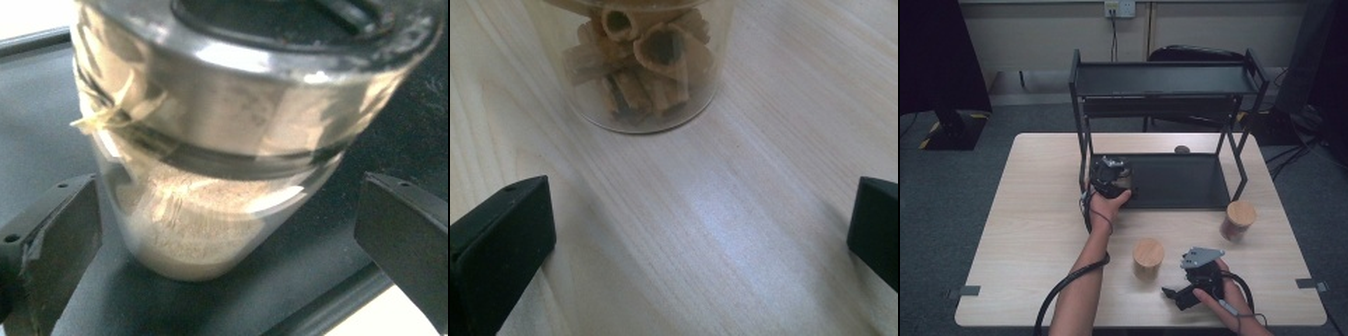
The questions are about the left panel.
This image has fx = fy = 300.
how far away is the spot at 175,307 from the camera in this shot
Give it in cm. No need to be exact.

The camera is 12cm from the spot at 175,307.

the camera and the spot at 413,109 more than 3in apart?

Yes

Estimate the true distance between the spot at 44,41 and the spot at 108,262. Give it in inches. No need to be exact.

Somewhere around 5in.

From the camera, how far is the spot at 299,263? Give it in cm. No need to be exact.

Close to 14cm.

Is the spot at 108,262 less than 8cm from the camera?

No

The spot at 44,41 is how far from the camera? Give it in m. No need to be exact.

Roughly 0.17m.

